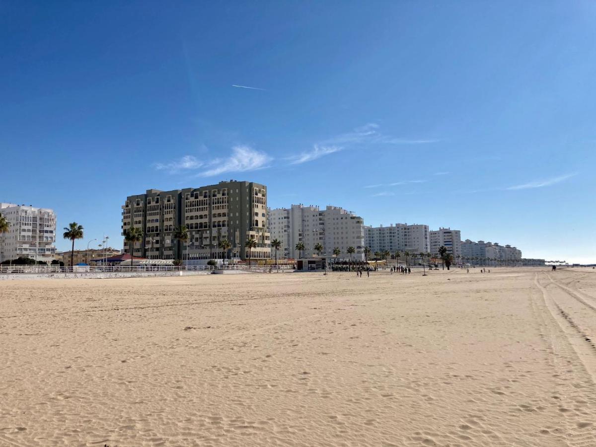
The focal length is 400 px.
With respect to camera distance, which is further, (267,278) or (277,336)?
(267,278)

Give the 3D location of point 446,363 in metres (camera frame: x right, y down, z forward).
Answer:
(3.13, 2.96, 8.34)

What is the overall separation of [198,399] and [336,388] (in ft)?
7.49

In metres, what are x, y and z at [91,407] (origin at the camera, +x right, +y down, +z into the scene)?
(-3.02, 2.69, 5.79)

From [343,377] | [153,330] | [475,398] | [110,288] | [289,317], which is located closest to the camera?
[475,398]

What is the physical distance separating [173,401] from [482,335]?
910 cm

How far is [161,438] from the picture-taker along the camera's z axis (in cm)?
477

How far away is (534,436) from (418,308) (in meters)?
14.4

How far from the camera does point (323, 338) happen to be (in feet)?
36.8

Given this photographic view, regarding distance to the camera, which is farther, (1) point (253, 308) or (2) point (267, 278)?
(2) point (267, 278)

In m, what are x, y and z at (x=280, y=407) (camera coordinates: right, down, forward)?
(-0.25, 2.71, 5.83)

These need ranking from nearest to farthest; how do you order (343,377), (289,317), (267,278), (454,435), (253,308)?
1. (454,435)
2. (343,377)
3. (289,317)
4. (253,308)
5. (267,278)

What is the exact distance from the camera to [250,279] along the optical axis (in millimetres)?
54812

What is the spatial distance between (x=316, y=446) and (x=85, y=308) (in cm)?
1785

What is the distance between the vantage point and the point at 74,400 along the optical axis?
239 inches

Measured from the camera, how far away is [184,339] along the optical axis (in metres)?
11.2

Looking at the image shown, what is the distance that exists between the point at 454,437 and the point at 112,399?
496 cm

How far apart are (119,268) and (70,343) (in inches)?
2459

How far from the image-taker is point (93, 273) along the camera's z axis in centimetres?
5588

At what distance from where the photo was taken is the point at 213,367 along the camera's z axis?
8.16 m

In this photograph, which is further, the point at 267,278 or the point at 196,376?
the point at 267,278

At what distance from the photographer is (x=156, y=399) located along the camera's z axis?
6176 mm

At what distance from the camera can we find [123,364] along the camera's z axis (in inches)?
328
